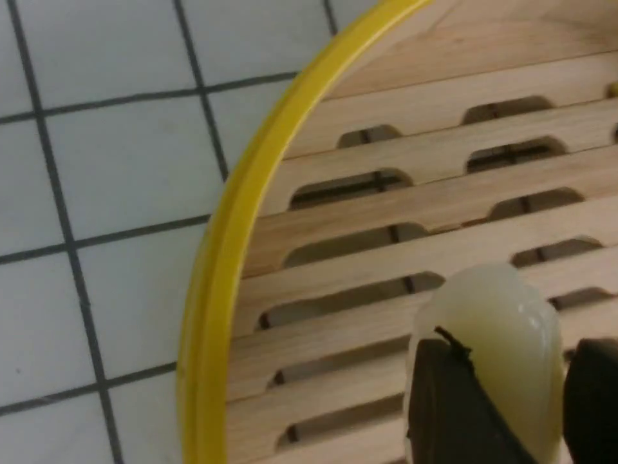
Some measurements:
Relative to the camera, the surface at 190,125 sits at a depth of 7 inches.
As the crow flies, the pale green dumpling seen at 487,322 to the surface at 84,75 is 6 inches.
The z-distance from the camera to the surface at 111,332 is 7 inches.
